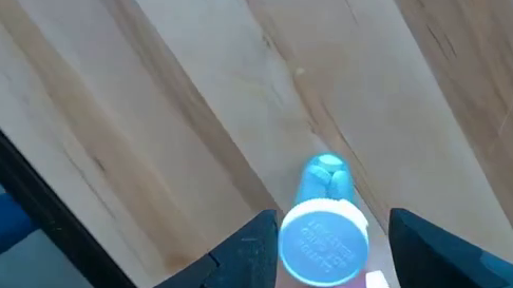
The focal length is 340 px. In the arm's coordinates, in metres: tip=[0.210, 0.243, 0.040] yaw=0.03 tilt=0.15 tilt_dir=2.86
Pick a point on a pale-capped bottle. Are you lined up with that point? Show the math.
Pale-capped bottle: pixel (324, 245)
Spot straight below the gripper: (339, 221)
Offset right in the image ~ -0.004 m
Offset up in the image ~ -0.002 m
Image right, in the arm's axes = (cos(yaw), sin(yaw)) = (cos(0.03), sin(0.03)) = (1.000, 0.030)
Image up, in the arm's axes = (-sin(yaw), cos(yaw)) = (-0.030, 1.000)
Move = offset right * image right + offset up * image up = -0.004 * (1.000, 0.030) + (-0.002) * (-0.030, 1.000) = (-0.004, -0.002) m
Target = tip + move = (0.210, 0.243) + (-0.004, -0.002) = (0.206, 0.241) m
Distance to move = sqrt((-0.004)**2 + (-0.002)**2) = 0.004 m
Lined up (within 0.02 m)? 0.004 < 0.02, so yes
